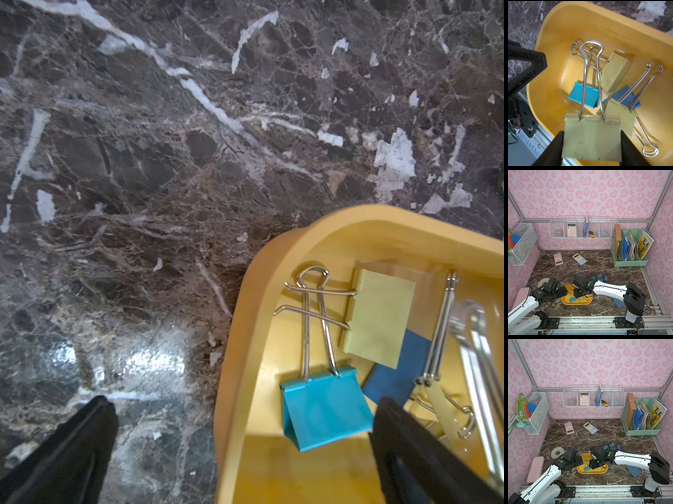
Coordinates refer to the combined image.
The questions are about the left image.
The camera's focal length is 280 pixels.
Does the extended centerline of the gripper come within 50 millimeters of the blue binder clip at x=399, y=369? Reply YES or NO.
NO.
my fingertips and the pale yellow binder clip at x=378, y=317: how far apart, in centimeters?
Close to 11.2 centimeters.
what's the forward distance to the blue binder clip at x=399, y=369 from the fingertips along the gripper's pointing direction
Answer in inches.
Roughly 2.6 inches.
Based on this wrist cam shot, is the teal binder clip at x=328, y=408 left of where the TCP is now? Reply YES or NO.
NO.
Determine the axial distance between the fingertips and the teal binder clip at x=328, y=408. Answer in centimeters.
About 4.6 centimeters, forward only.
